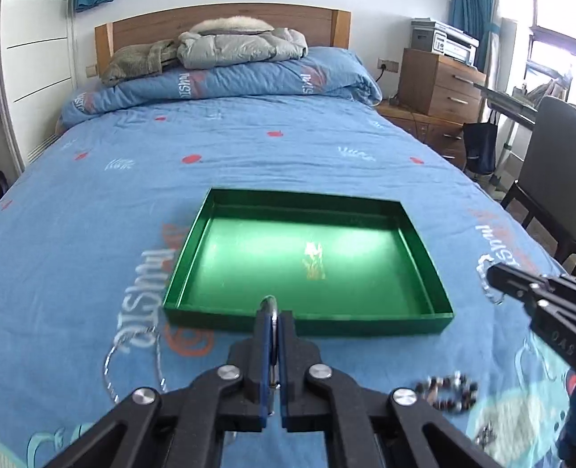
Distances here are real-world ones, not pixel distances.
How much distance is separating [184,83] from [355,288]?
1.12 m

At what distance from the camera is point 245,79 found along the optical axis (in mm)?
1053

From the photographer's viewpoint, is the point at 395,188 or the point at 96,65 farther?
the point at 96,65

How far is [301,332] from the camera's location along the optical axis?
25.2 centimetres

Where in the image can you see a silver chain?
(113, 360)

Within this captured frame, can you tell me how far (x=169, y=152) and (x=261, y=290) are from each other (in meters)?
0.46

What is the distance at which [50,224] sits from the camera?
366 millimetres

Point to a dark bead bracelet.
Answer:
[448, 394]

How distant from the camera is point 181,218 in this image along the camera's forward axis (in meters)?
0.39

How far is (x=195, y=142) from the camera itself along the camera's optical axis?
636mm

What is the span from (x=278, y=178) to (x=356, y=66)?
42.25 inches

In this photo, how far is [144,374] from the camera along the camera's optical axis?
20.8cm

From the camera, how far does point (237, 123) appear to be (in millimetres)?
775

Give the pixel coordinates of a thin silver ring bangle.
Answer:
[272,304]

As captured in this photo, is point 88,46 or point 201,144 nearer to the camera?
point 201,144

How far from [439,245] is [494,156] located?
159.6cm

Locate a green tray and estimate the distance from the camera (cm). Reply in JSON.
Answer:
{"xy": [430, 266], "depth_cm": 30.7}

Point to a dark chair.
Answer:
(564, 185)

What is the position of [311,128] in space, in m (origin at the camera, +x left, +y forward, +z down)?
(-0.073, 0.774, -0.315)

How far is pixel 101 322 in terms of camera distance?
24.1 centimetres

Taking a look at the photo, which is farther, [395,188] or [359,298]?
[395,188]

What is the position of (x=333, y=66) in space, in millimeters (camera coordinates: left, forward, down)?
(-226, 1135, -807)
